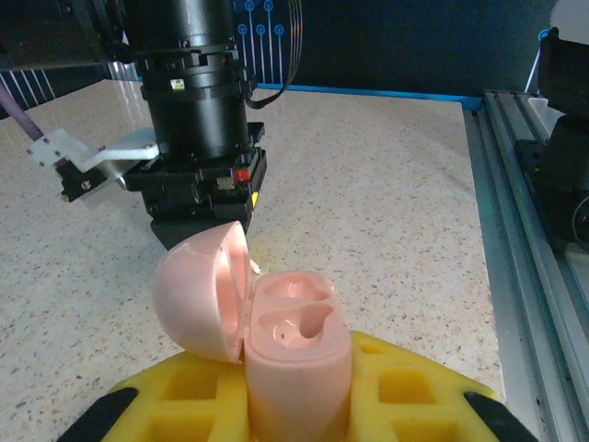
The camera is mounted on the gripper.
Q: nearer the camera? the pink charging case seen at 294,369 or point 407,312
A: The pink charging case seen at 294,369
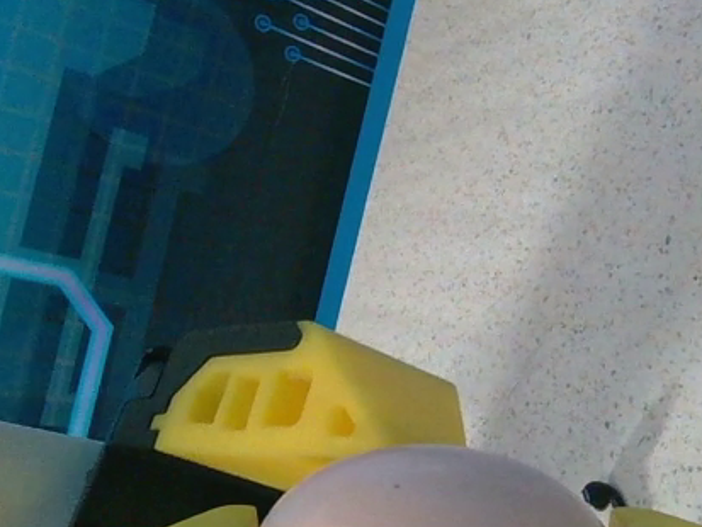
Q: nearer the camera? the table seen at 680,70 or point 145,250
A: The table seen at 680,70
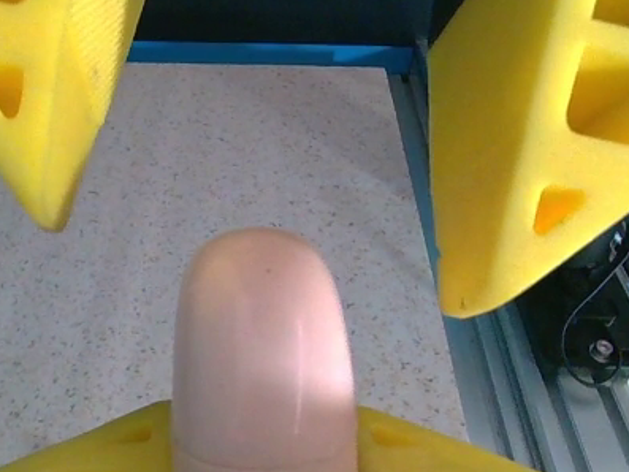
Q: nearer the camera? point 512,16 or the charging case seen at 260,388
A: The charging case seen at 260,388
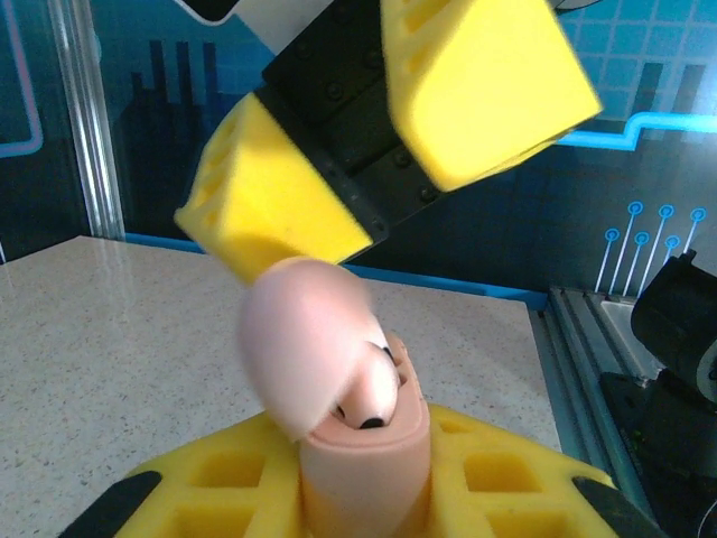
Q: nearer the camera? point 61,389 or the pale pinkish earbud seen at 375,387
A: The pale pinkish earbud seen at 375,387
